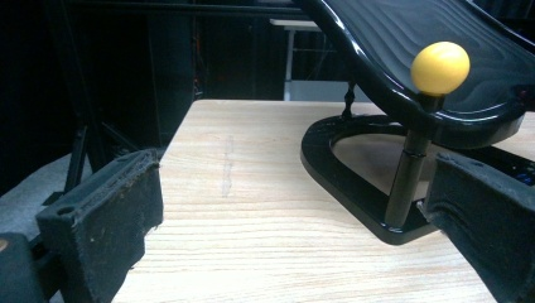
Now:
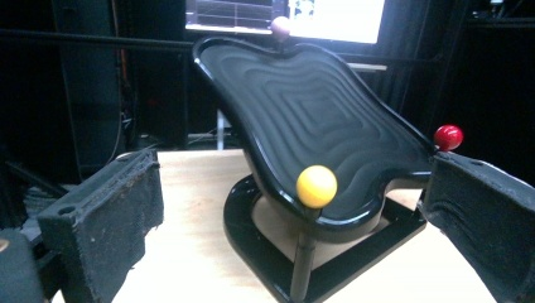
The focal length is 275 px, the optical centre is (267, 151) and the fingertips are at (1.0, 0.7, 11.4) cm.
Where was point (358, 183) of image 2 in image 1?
[482, 94]
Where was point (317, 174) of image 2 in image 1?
[446, 48]
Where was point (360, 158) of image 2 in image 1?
[481, 74]
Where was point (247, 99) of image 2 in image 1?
[344, 10]
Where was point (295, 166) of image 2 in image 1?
[402, 70]
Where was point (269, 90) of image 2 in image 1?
[366, 4]
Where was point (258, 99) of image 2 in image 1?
[355, 10]
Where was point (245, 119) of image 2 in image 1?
[342, 27]
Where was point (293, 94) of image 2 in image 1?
[392, 8]
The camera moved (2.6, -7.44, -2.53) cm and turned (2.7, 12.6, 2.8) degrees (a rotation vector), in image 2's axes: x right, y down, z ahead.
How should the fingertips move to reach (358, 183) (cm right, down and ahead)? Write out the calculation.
In image 1: (482, 94)
Lens distortion: small
With the camera's turn undone = (482, 94) rotated by (-2.7, -12.6, -2.8) degrees = (394, 106)
Shift in y = 106 - 183 = -77 px
Pixels from centre = 106 - 151 = -45 px
Depth = (focal length × move down - pixels from centre × move ahead) / shift = (275 × (-7.44) - (-45) × (-2.53)) / (-77) = (-2046 - 113.85) / (-77) = -2159.85 / (-77) = 28.0 cm
Right of the camera = (x - centre x) × depth / focal length = (358 - 267) × 28.0 / 275 = 9.3 cm
Down from the camera = (y - centre y) × depth / focal length = (183 - 151) × 28.0 / 275 = 3.3 cm
From the fingertips = (right, down, depth) - fingertips = (9.3, 3.3, 28.0) - (1.0, 0.7, 11.4) = (8.3, 2.6, 16.6) cm
Would the fingertips close on that exact spot? no
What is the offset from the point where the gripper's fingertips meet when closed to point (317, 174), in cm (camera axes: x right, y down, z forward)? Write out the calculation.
In image 1: (446, 48)
Lens distortion: small
With the camera's turn undone = (446, 48) rotated by (-2.7, -12.6, -2.8) degrees = (364, 66)
Shift in y = 66 - 174 = -108 px
Pixels from centre = 66 - 151 = -85 px
Depth = (focal length × move down - pixels from centre × move ahead) / shift = (275 × (-7.44) - (-85) × (-2.53)) / (-108) = (-2046 - 215.05) / (-108) = -2261.05 / (-108) = 20.9 cm
Right of the camera = (x - centre x) × depth / focal length = (317 - 267) × 20.9 / 275 = 3.8 cm
Down from the camera = (y - centre y) × depth / focal length = (174 - 151) × 20.9 / 275 = 1.7 cm
From the fingertips = (right, down, depth) - fingertips = (3.8, 1.7, 20.9) - (1.0, 0.7, 11.4) = (2.8, 1.0, 9.5) cm
Would the fingertips close on that exact spot? no
